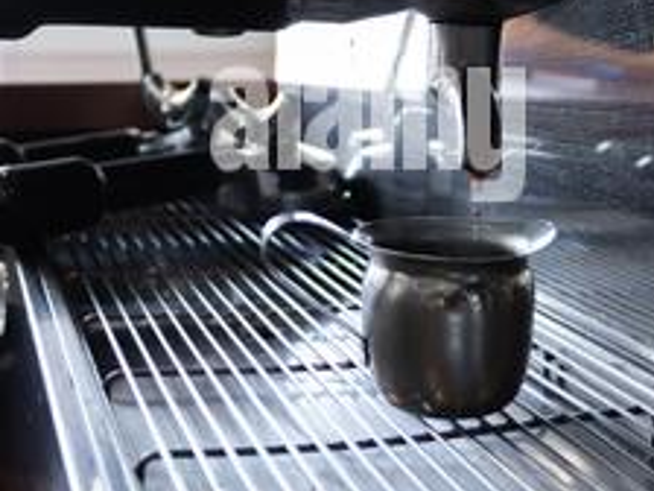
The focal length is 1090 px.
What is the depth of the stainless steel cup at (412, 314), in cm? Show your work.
Edge pixels: (260, 241), (554, 241)
True size: about 11.8 cm
Size in the image = 554 - 260 = 294 px
Depth = focal length * true size / size in the image = 1090 * 11.8 / 294 = 43.7 cm
